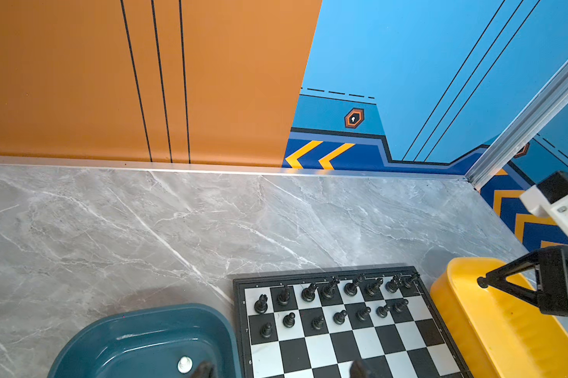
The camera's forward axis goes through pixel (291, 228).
<question>How far is the black pawn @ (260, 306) from the fingertips along the camera's axes (x forward, y left, z up)? Express x, y, z in m as the signed offset from the fingertips to it.</question>
<answer>(0.251, 0.030, -0.050)</answer>
